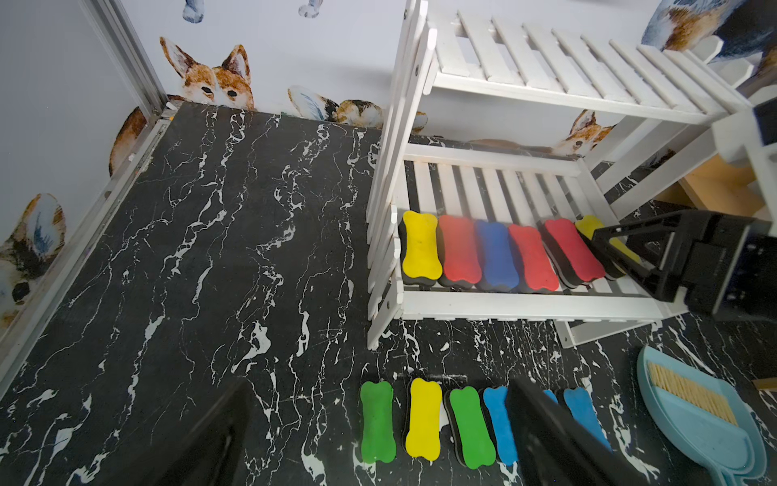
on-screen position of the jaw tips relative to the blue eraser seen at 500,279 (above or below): Below.
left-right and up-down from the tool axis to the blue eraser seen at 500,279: 112 mm to the right, 59 mm down.
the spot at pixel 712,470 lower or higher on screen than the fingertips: Lower.
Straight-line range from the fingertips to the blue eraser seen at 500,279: 194 mm.
